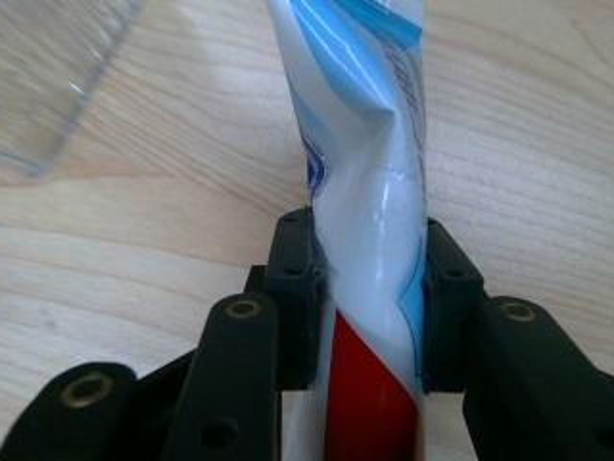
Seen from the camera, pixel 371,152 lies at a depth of 75mm.
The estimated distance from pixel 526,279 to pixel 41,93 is 156mm.
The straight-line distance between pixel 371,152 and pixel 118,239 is 88mm.
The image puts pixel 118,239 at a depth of 127mm.
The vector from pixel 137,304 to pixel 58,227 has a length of 34mm.
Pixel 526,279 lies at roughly 122mm from the camera.
